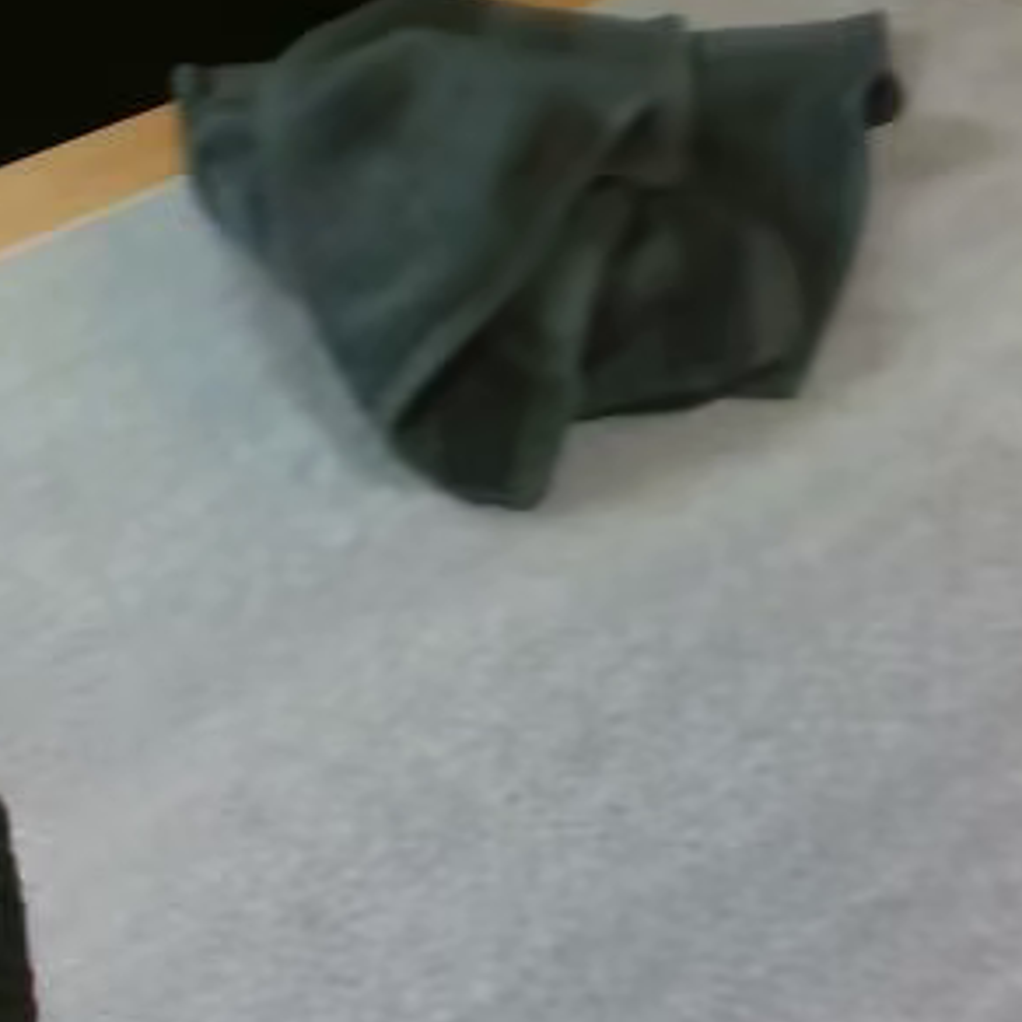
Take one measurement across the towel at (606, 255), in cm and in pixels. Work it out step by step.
Actual span ≈ 21.2 cm
Endpoints: (221, 236), (850, 268)
Apparent span = √((850 − 221)² + (268 − 236)²) = 630 px
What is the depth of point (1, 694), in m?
0.573
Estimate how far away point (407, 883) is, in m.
0.517
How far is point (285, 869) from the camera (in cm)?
52.1
